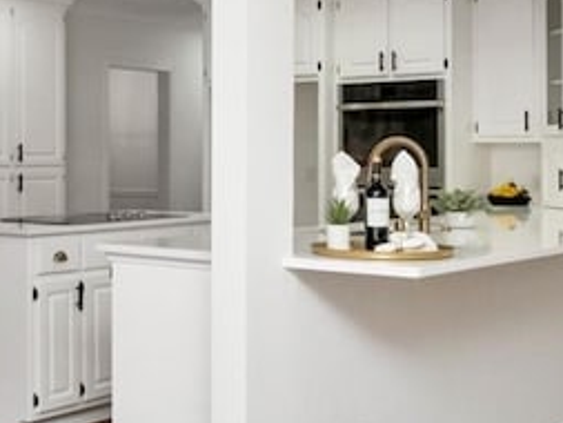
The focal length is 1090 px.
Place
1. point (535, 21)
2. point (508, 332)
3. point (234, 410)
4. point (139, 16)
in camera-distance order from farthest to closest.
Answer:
point (139, 16), point (535, 21), point (508, 332), point (234, 410)

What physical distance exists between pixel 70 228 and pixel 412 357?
5.71 ft

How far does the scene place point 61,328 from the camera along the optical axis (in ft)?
15.6

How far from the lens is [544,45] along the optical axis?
21.1ft

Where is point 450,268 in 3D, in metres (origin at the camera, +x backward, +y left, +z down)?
(-3.12, -0.46, 0.16)

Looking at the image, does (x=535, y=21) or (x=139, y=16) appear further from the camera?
(x=139, y=16)

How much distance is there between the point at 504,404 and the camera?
4.51m

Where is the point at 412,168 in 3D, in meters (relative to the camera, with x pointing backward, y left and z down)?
(-3.69, -0.43, -0.14)

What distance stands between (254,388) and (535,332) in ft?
6.56

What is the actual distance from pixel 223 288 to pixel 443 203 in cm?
147

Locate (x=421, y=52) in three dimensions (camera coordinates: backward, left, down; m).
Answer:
(-6.55, -0.81, -0.94)

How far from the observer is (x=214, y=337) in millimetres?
3148

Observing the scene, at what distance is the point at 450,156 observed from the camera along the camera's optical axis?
6.49m

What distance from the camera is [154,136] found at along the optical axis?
364 inches

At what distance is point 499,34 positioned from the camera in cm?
656

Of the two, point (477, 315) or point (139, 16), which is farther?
point (139, 16)

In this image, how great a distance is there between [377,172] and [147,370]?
987 millimetres

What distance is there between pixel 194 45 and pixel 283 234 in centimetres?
608

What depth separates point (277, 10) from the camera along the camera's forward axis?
3.20 m

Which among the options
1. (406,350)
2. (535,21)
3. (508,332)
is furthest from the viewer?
(535,21)

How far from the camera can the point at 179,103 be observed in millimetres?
9018

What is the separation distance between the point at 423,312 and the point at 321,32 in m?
3.29

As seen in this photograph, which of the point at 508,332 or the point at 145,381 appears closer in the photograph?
the point at 145,381
